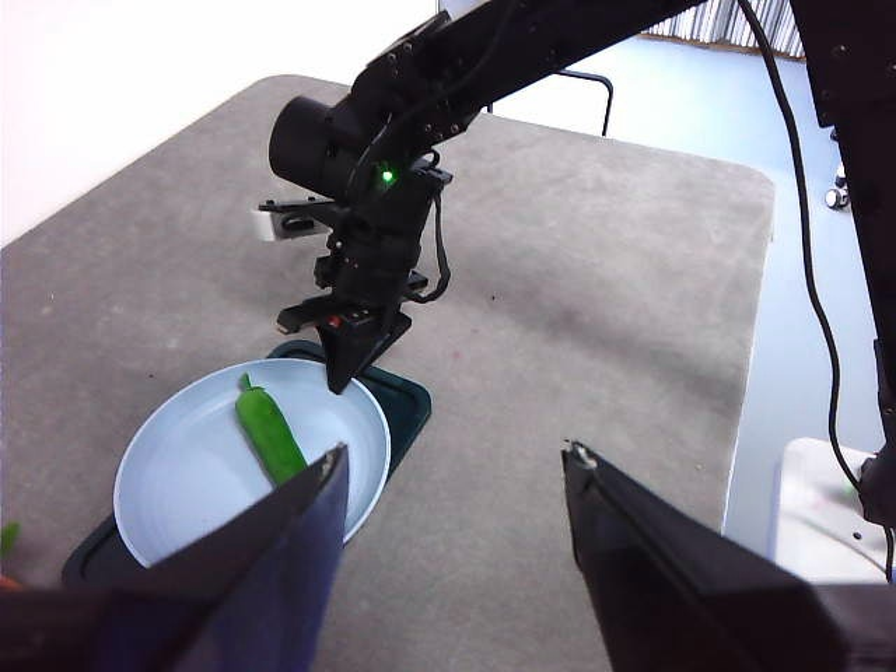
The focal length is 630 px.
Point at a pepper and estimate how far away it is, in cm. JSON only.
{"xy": [273, 437], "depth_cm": 49.2}
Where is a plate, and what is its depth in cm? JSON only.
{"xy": [175, 485], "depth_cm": 47.4}
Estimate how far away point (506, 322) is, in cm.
62.7
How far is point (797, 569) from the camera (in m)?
0.45
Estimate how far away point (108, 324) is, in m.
0.62
